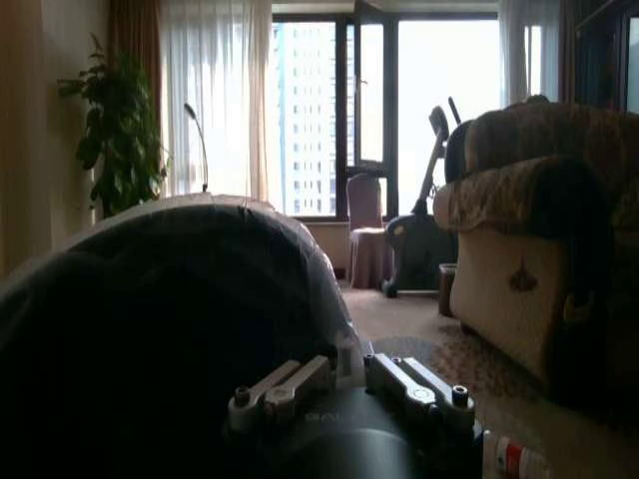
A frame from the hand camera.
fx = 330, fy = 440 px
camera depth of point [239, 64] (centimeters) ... 354
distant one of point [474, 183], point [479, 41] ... point [479, 41]
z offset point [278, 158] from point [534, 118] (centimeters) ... 201
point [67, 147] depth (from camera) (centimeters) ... 277
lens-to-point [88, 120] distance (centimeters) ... 285
